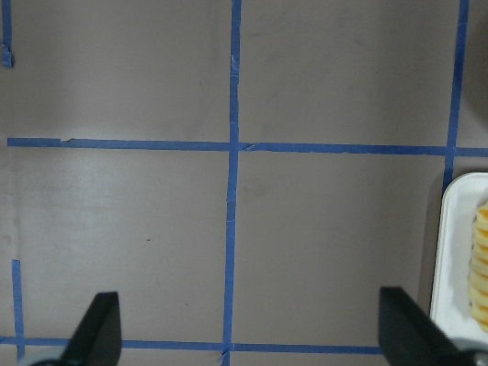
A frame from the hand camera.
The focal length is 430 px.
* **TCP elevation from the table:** 12.4 in.
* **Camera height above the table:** 18.3 in.
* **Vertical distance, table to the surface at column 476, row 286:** 1.0 in.
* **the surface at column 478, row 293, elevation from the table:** 1.1 in.
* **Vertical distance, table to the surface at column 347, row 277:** 0.0 in.
